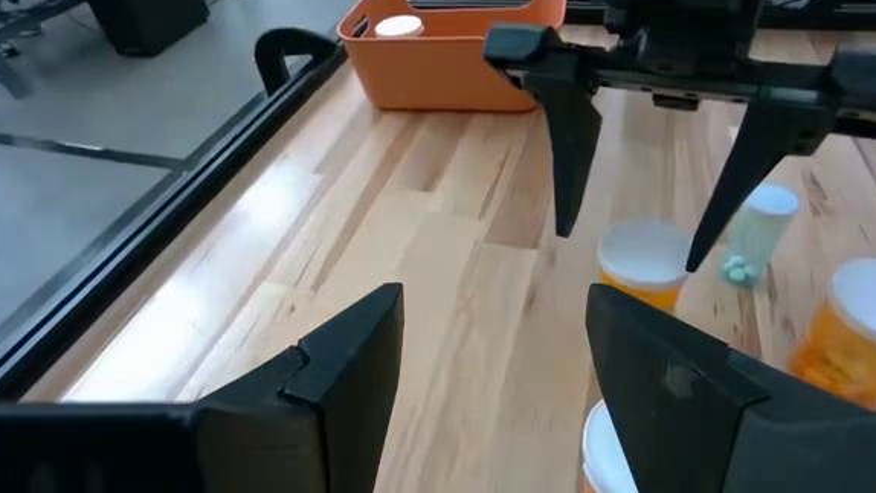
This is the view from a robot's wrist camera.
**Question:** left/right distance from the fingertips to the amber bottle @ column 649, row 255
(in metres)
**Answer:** Right: 0.081m.

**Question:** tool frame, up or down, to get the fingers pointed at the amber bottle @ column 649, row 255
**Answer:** Down.

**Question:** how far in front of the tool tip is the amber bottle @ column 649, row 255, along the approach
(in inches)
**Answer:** Around 4.8in.

